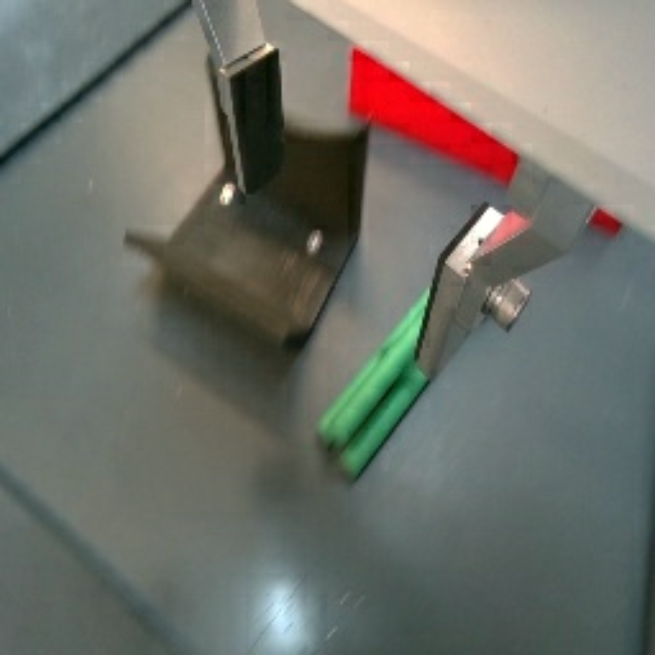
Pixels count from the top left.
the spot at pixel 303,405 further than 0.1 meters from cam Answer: yes
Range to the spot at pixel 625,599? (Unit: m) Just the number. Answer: 0.197
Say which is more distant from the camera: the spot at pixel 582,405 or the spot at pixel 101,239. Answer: spot at pixel 101,239
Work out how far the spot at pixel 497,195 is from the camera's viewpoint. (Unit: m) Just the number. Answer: 0.317
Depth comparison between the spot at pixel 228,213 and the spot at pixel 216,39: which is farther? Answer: spot at pixel 228,213
